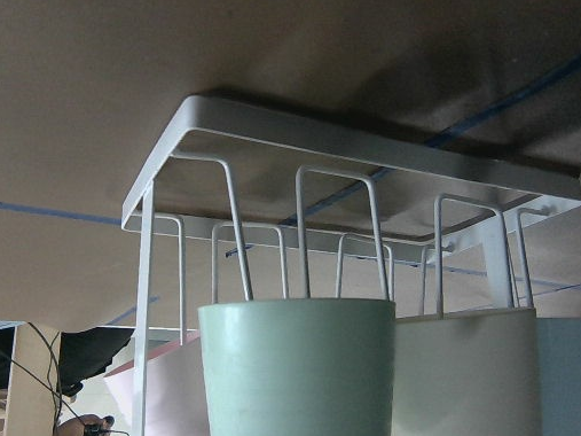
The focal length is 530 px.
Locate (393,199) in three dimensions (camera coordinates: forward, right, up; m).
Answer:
(0.320, 0.061, 0.011)

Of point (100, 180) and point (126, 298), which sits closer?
point (100, 180)

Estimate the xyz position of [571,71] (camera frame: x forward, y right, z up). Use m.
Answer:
(0.206, 0.106, 0.055)

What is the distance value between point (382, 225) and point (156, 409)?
7.48 inches

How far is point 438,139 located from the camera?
252 millimetres

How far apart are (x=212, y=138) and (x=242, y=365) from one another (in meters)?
0.107

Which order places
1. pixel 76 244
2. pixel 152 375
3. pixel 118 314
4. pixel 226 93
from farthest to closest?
pixel 118 314
pixel 76 244
pixel 152 375
pixel 226 93

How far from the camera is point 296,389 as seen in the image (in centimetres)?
16.9

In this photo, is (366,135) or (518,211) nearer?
(366,135)

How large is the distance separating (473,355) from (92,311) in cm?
49.7

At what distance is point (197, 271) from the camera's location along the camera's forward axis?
0.457m

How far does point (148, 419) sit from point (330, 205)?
15.7 cm

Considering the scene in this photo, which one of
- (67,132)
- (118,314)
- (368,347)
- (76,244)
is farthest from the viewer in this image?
(118,314)

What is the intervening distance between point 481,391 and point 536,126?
12.1 cm

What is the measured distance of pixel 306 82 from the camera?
202mm

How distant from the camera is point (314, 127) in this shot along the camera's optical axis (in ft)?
0.745

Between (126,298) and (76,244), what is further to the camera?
(126,298)

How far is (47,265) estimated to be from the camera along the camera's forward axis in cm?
41.6

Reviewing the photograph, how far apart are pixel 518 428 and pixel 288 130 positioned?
0.148 m

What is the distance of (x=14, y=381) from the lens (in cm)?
115.4

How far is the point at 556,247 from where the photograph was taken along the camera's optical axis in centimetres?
44.2

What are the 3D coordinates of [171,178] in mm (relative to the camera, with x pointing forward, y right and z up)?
(276, -62, 21)

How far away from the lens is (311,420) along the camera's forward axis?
0.551ft
